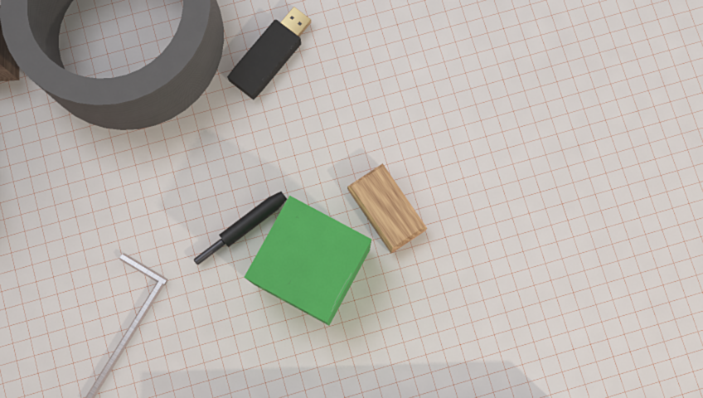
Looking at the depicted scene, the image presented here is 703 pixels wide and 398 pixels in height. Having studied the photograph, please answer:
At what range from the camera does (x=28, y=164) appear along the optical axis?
473 mm

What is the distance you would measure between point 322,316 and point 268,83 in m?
0.135

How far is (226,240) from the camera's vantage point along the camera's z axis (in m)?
0.458

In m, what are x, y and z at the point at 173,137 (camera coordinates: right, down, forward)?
(-0.094, -0.033, 0.476)

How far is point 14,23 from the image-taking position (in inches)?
17.18

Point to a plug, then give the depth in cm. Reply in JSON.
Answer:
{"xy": [244, 225], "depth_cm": 45.9}

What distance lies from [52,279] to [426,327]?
193mm

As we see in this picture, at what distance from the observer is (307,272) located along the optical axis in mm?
419

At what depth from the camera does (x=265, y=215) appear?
0.461 meters

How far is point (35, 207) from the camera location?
1.540 ft

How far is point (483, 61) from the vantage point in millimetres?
483

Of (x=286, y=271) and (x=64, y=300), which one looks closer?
(x=286, y=271)

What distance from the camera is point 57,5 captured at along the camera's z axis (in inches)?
18.73

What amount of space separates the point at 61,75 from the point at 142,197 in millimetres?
76

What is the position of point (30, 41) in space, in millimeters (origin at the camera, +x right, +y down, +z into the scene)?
(-155, -76, 435)

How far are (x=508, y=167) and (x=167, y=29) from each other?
19.8cm

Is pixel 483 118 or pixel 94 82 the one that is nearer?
pixel 94 82
